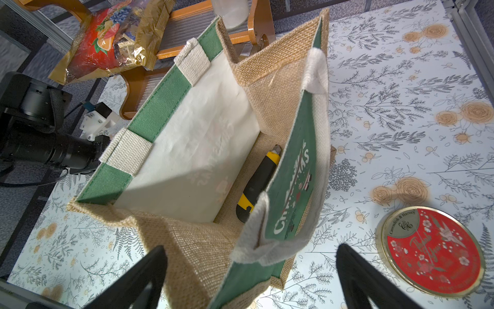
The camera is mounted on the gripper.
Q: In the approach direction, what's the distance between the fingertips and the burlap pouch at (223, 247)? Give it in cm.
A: Approximately 6.3 cm.
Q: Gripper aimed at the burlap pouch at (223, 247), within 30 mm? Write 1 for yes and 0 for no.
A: 0
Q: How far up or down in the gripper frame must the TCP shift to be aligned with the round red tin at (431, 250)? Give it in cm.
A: It's 11.3 cm down in the gripper's frame.
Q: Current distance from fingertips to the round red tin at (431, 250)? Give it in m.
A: The gap is 0.274 m.
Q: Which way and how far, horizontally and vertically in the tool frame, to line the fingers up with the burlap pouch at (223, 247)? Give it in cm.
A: You'd move 2.8 cm left and 7.7 cm down.
